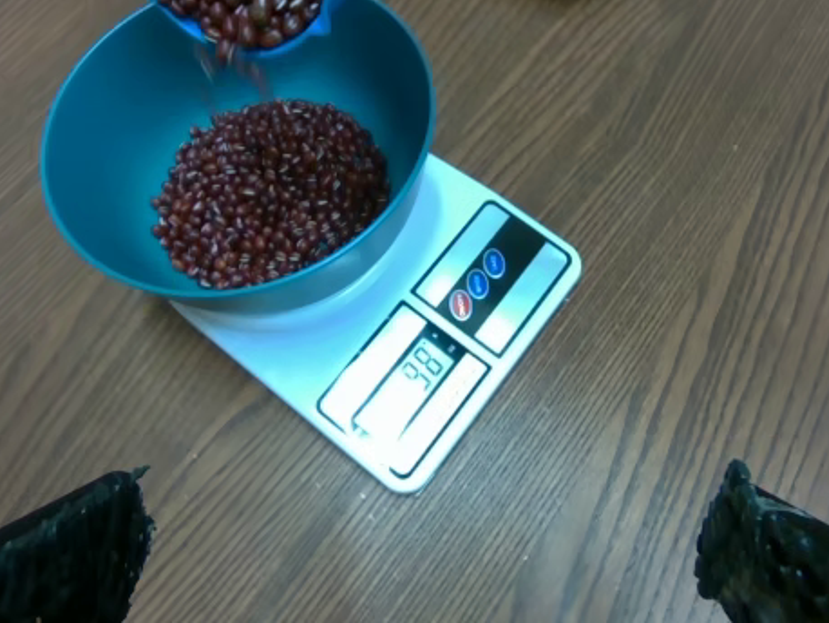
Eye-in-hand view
the blue bowl at (136, 95) left/right of gripper: left
TCP lateral offset to the white scale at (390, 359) (cm): 2.1 to the left
forward reach from the jaw tips to the blue bowl at (136, 95) (cm): 22.7
the white scale depth value (cm): 28.6
